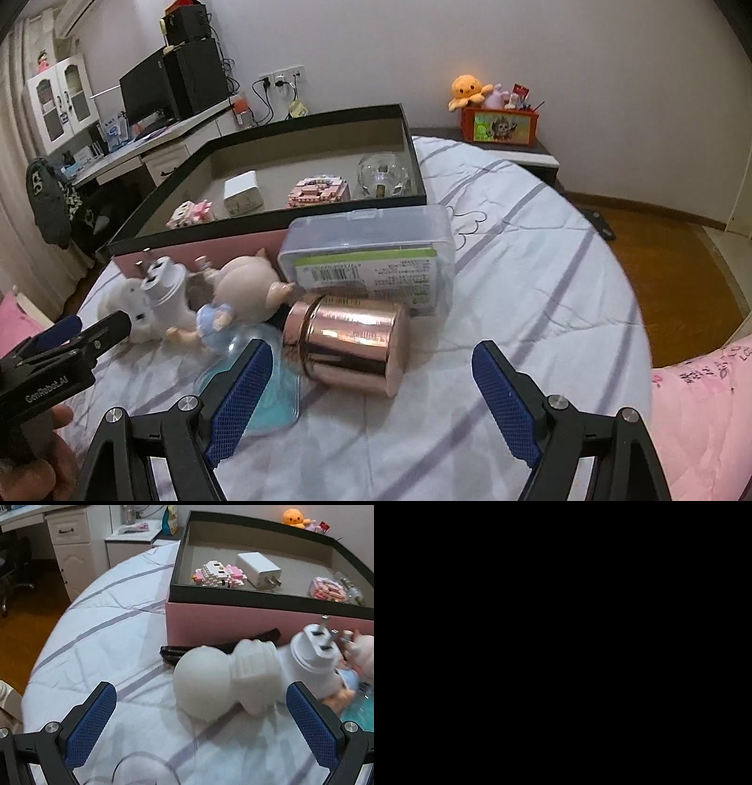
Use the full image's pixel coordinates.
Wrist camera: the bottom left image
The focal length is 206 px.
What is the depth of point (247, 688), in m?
0.108
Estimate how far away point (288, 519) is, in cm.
106.5
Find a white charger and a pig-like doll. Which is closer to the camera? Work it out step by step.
White charger: at (259, 569), depth ~ 22.9 cm
Pig-like doll: at (365, 651), depth ~ 12.6 cm
Compare the depths: 12.6 < 22.9
Closer to the camera: pig-like doll
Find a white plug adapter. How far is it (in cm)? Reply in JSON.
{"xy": [314, 651], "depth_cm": 11.5}
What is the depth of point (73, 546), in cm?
93.8
